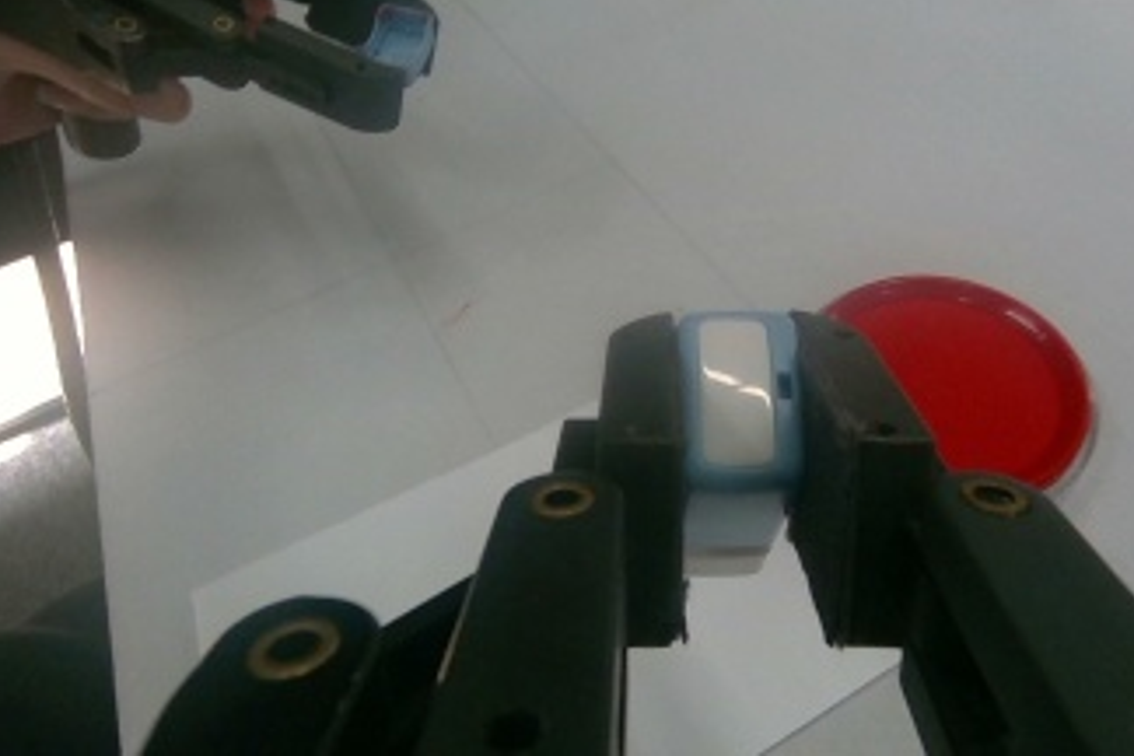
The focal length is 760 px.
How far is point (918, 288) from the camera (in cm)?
22.6
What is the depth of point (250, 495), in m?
0.22
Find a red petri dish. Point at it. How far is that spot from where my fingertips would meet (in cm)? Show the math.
Where the fingertips would meet: at (723, 379), depth ≈ 11.2 cm
Red petri dish: at (981, 362), depth ≈ 20.9 cm
Ahead = object depth − fingertip depth = 20.9 − 11.2 = 9.7 cm
Right of the fingertips ≈ 7.9 cm
Down from the fingertips ≈ 0.1 cm
Distance = √(ahead² + right² + down²) = √(9.7² + 7.9² + 0.1²) = 12.5 cm
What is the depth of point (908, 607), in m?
0.07
